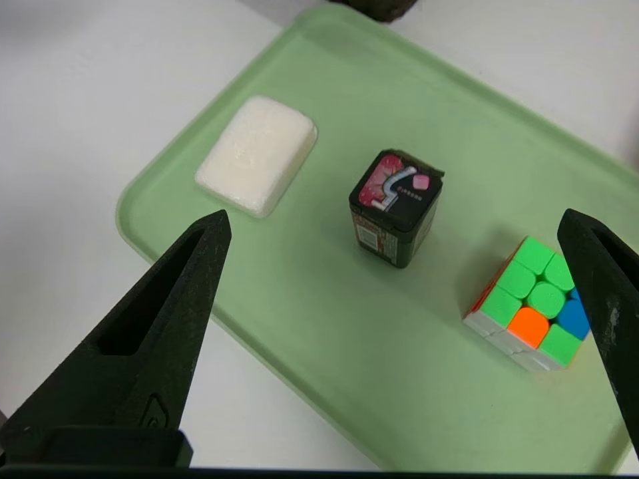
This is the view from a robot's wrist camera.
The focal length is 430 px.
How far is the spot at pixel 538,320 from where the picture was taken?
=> Somewhere near 23 cm.
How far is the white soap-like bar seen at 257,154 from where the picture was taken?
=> Somewhere near 32 cm.
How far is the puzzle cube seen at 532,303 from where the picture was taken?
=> Somewhere near 23 cm.
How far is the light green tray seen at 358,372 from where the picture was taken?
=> Somewhere near 29 cm.
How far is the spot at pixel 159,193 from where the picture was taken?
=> Somewhere near 35 cm.
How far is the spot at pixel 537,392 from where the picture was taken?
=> Somewhere near 27 cm.
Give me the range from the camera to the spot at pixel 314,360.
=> It's roughly 30 cm from the lens.
